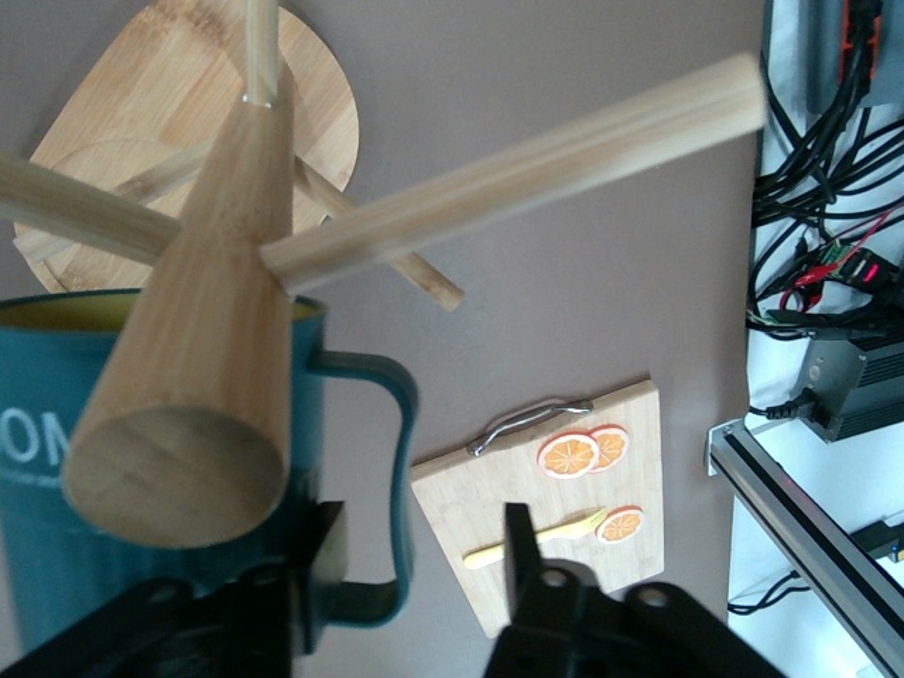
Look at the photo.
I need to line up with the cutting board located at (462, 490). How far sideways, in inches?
Right 0.6 inches
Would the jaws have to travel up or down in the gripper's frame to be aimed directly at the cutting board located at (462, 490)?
Down
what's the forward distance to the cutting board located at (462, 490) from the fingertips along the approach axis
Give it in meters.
About 0.330 meters
